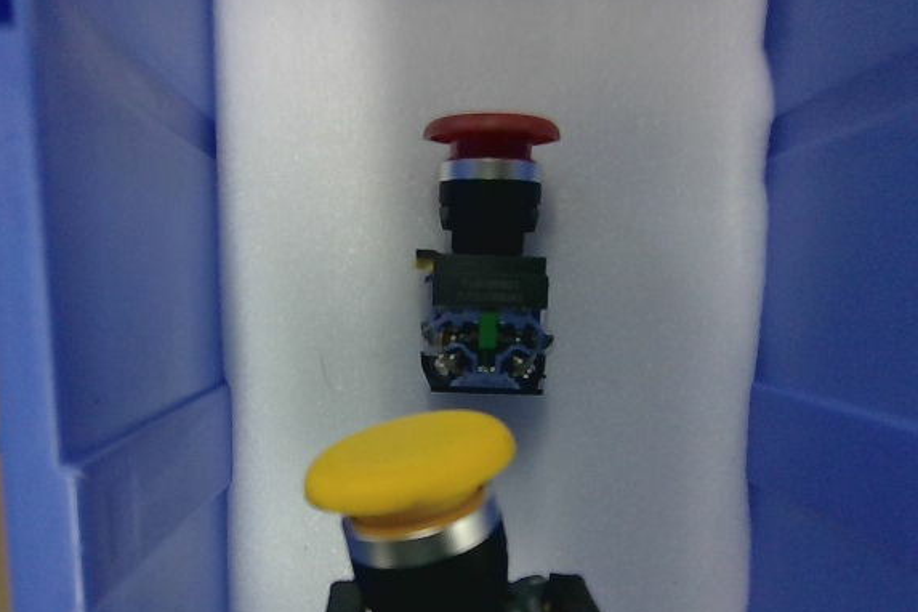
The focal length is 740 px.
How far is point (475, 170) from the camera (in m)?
0.203
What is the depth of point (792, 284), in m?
0.221
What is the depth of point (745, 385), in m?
0.242
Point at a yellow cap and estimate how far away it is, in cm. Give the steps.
Pixel: (414, 467)
Edge pixels: (306, 495), (513, 443)
Apparent size = √((513 - 306)² + (495 - 443)²) = 213 px
True size ≈ 4.2 cm
Distance = focal length × true size / apparent size = 740 × 4.2 / 213 = 14.6 cm
